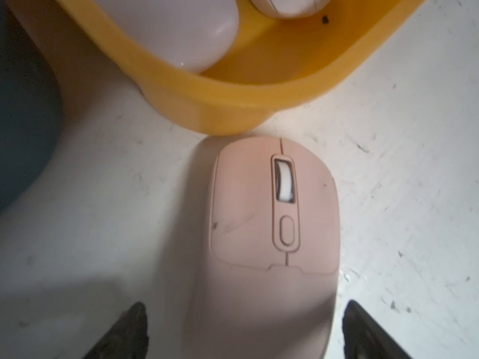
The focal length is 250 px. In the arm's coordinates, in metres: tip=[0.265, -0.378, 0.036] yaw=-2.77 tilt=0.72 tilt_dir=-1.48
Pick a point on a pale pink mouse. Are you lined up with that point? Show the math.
Pale pink mouse: at (271, 246)
Where the gripper would land, going straight down: (244, 312)
Error right in the picture ≈ 0.008 m
Error up in the picture ≈ 0.023 m
Picture right, in the arm's axes = (cos(yaw), sin(yaw)) = (cos(-2.77), sin(-2.77)) = (-0.932, -0.363)
Picture up, in the arm's axes = (-sin(yaw), cos(yaw)) = (0.363, -0.932)
Move = error right × picture right + error up × picture up = 0.008 × (-0.932, -0.363) + 0.023 × (0.363, -0.932) = (0.001, -0.024) m
Target = tip + move = (0.265, -0.378) + (0.001, -0.024) = (0.266, -0.402) m
Length of the move = √(0.001² + (-0.024)²) = 0.024 m
Lined up (within 0.02 m)? 0.024 ≥ 0.02, so no
